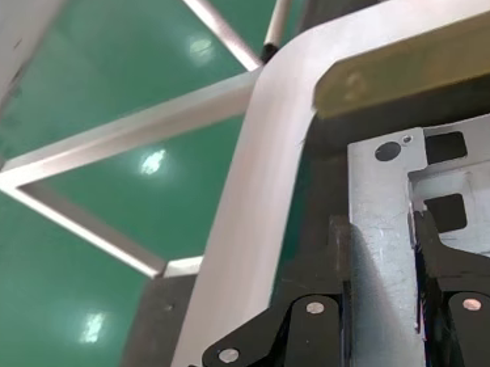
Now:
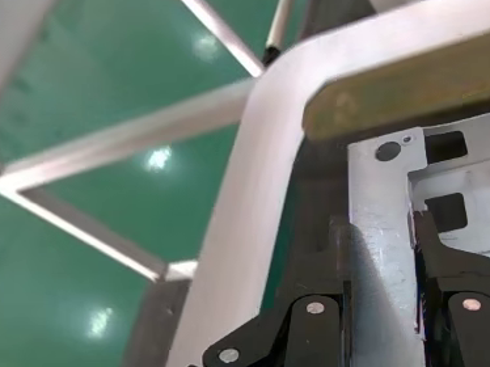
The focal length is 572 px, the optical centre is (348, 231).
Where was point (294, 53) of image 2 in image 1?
[298, 41]
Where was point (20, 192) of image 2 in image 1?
[20, 188]
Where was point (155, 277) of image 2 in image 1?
[154, 274]
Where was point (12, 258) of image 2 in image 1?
[10, 256]
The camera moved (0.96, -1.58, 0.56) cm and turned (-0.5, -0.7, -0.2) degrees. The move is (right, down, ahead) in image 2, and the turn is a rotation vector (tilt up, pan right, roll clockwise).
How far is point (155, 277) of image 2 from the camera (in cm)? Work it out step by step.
Same point in image 1: (154, 274)
Lens distortion: small
With the camera's turn undone = (154, 274) rotated by (0.5, 0.7, 0.2) degrees = (162, 268)
Shift in y = 268 - 277 = -9 px, too small to triangulate
Estimated depth: about 99.6 cm
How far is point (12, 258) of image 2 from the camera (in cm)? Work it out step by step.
Same point in image 1: (10, 256)
Lens distortion: small
With the camera's turn undone = (10, 256) rotated by (0.5, 0.7, 0.2) degrees = (19, 250)
Shift in y = 250 - 258 = -8 px, too small to triangulate
Estimated depth: about 93.8 cm
